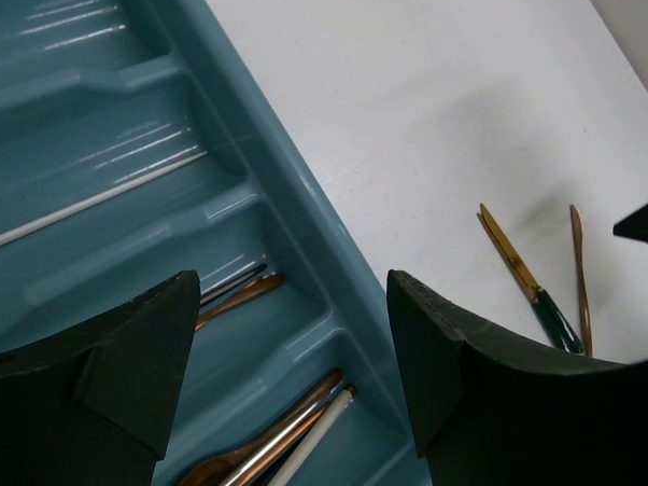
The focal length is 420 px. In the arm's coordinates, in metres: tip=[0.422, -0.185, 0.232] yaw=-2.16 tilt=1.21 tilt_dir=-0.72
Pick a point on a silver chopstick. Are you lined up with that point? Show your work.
Silver chopstick: pixel (78, 206)
Going straight down, the gripper lands at: (216, 327)
Offset right in the image ≈ -0.112 m
Offset up in the image ≈ 0.088 m
Image right, in the arm's axes = (cos(yaw), sin(yaw)) = (cos(-2.16), sin(-2.16)) = (-0.556, -0.831)
Image up, in the arm's axes = (-sin(yaw), cos(yaw)) = (0.831, -0.556)
Move = offset right × image right + offset up × image up = -0.112 × (-0.556, -0.831) + 0.088 × (0.831, -0.556) = (0.135, 0.044) m
Goal = tip + move = (0.422, -0.185) + (0.135, 0.044) = (0.557, -0.141) m
Distance to move = √(0.135² + 0.044²) = 0.142 m
Lined up (within 0.02 m)? 0.142 ≥ 0.02, so no
